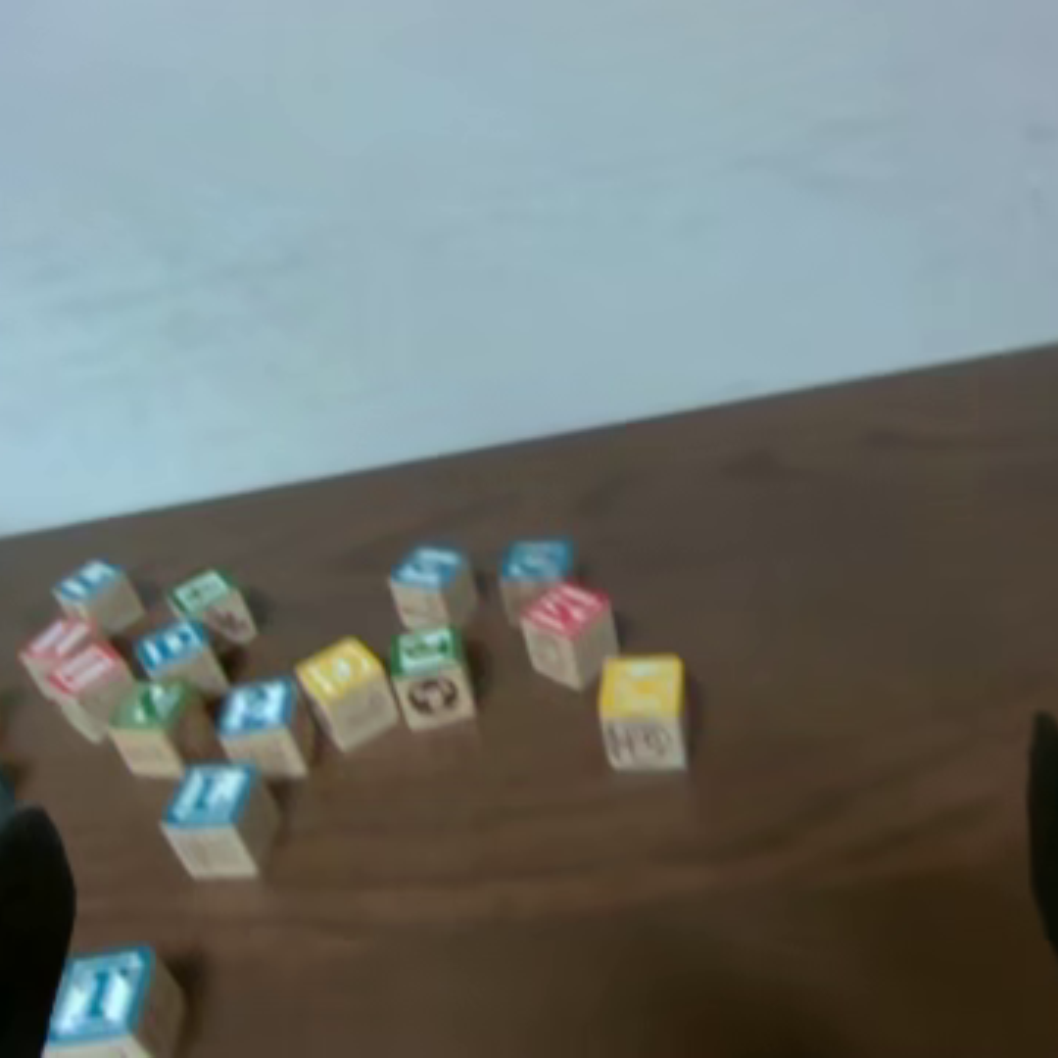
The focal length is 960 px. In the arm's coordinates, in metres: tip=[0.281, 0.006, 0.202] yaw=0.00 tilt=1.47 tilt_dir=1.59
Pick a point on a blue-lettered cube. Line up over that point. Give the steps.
Blue-lettered cube: at (113, 994)
Where the gripper would land: below the picture
Gap right in the picture ≈ -0.165 m
Gap up in the picture ≈ 0.117 m
Picture right, in the arm's axes = (cos(yaw), sin(yaw)) = (cos(0.00), sin(0.00)) = (1.000, 0.000)
Picture up, in the arm's axes = (-sin(yaw), cos(yaw)) = (0.000, 1.000)
Move = gap right * picture right + gap up * picture up = -0.165 * (1.000, 0.000) + 0.117 * (0.000, 1.000) = (-0.165, 0.117) m
New position = tip + move = (0.281, 0.006) + (-0.165, 0.117) = (0.116, 0.123) m
Length of the move = sqrt((-0.165)^2 + 0.117^2) = 0.202 m
Lined up before moving (within 0.02 m)? 0.202 >= 0.02, so no
